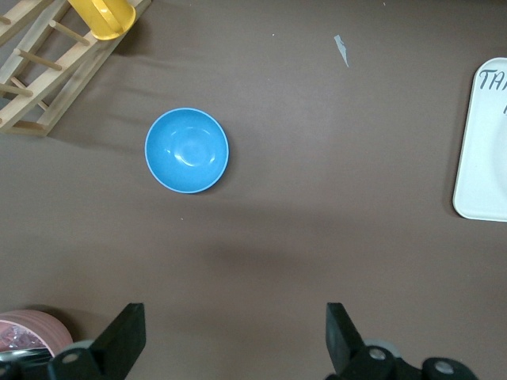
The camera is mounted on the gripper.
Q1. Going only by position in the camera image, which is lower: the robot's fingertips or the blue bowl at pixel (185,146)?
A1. The robot's fingertips.

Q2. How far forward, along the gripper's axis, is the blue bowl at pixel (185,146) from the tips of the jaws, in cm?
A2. 36.7 centimeters.

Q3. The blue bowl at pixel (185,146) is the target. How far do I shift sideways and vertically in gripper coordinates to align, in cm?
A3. 11.0 centimeters left, 11.0 centimeters up.

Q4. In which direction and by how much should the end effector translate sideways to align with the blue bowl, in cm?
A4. 11.0 centimeters left.

